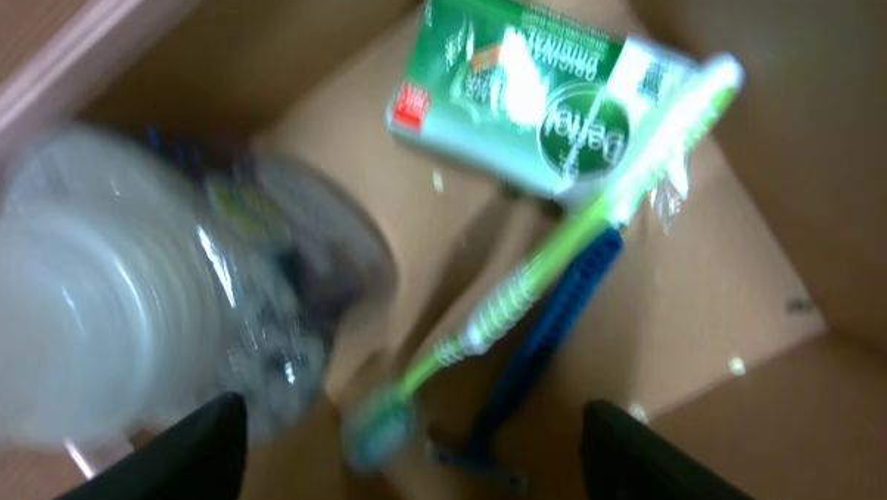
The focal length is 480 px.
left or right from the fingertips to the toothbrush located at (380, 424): left
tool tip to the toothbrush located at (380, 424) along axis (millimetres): 78
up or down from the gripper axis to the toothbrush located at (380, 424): down
